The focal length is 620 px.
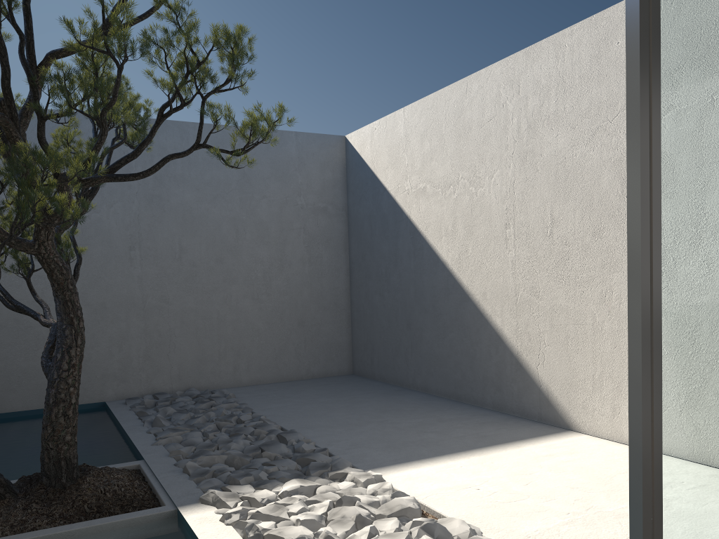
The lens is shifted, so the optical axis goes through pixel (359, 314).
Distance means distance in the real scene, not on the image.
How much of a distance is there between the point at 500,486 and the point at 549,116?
2634mm

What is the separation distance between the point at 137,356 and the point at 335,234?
2.53 metres

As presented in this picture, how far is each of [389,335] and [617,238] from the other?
2.96m

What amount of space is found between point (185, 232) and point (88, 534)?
392cm

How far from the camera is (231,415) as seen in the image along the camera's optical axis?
4.99m

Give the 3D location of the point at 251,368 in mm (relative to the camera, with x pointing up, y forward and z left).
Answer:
(-585, 6695, 1162)

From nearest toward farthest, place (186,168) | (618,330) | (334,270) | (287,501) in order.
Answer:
(287,501) → (618,330) → (186,168) → (334,270)

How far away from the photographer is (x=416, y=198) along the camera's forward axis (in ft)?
19.4

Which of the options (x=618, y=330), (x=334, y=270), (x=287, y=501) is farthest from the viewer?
(x=334, y=270)

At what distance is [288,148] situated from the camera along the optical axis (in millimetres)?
6804

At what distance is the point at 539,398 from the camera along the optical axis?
15.1 feet

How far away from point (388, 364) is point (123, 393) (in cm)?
267

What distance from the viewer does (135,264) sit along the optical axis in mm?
6099

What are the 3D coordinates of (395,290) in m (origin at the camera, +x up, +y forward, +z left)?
(0.24, 6.33, -0.37)

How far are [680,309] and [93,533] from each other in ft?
9.31

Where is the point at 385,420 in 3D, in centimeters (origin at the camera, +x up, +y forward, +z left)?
(-83, 483, -20)

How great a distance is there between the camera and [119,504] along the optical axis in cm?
312

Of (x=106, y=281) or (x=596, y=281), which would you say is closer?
(x=596, y=281)

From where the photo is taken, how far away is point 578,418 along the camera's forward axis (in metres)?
4.29

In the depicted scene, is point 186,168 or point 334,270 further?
point 334,270

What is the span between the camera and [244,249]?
6610 millimetres

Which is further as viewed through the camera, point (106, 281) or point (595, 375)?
point (106, 281)

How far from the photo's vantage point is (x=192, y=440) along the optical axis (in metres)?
4.31
